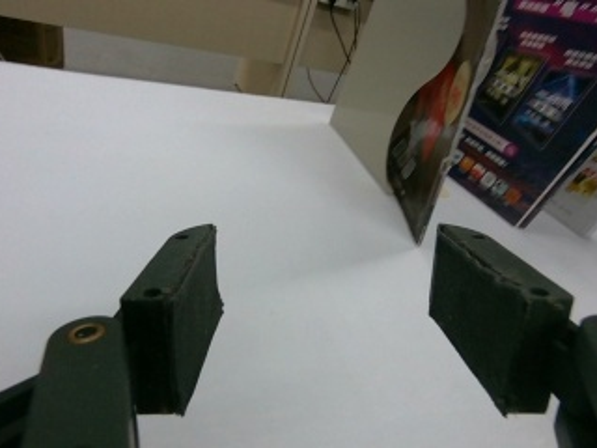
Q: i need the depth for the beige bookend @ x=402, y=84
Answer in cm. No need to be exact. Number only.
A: 35
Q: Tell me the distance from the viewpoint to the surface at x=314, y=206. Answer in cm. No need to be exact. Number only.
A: 33
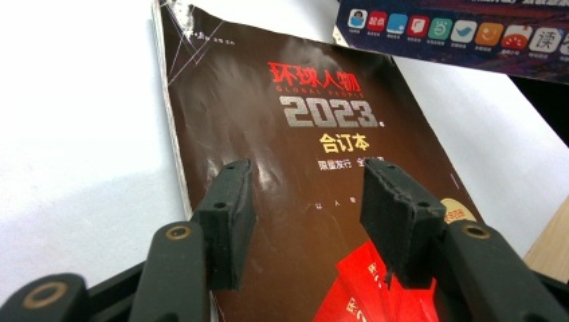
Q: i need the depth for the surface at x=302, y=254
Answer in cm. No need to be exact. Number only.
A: 14
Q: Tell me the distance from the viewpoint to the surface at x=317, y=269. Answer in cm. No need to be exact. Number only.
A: 14
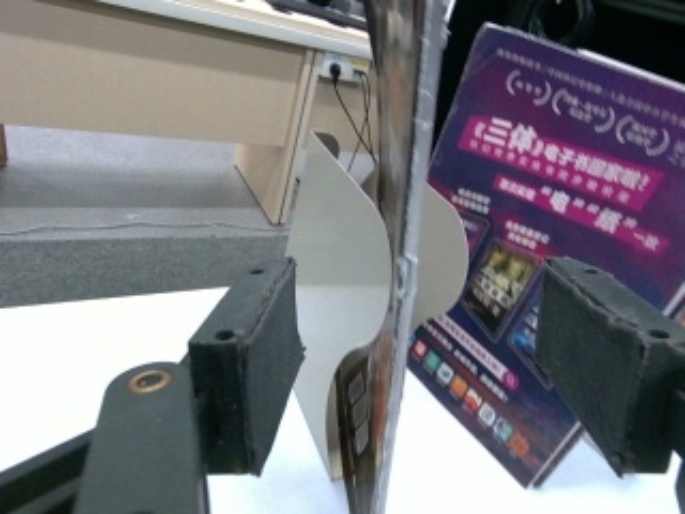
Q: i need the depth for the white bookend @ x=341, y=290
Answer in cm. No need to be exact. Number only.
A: 26
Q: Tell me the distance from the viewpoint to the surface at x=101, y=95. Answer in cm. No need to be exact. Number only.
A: 133
